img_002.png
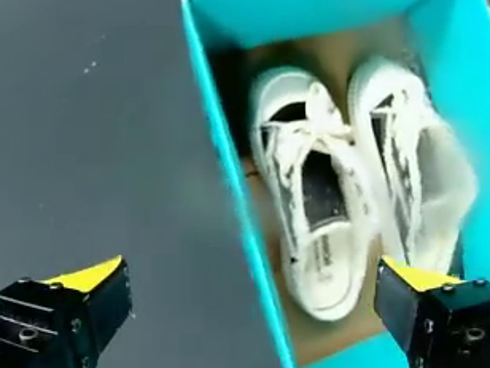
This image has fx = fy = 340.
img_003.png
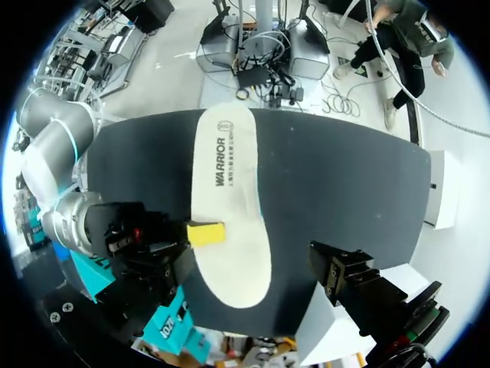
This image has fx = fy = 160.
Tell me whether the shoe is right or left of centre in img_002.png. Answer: right
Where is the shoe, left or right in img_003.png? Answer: right
